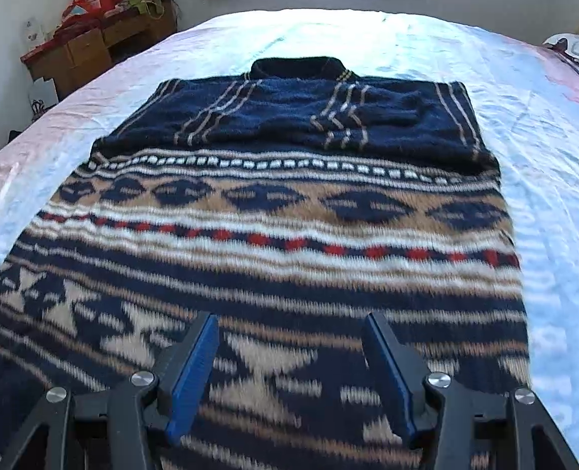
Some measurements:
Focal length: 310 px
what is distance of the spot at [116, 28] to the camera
Depth: 1.486 meters.
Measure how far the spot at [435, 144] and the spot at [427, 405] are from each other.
roughly 0.254 meters
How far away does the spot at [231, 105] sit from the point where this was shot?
0.362 meters.
